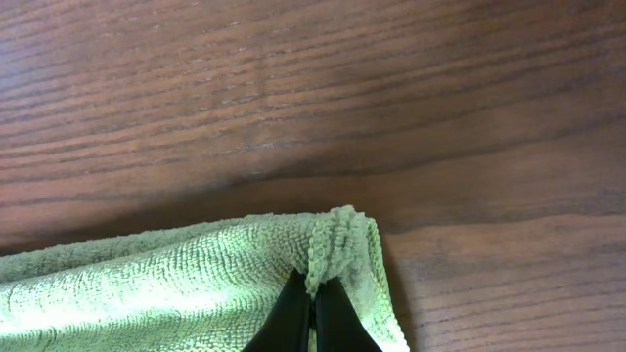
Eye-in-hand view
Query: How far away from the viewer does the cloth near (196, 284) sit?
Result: 12.6 centimetres.
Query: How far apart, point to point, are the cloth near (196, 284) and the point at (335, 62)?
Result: 11.3 centimetres.
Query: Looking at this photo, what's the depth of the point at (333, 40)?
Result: 14.6 centimetres.
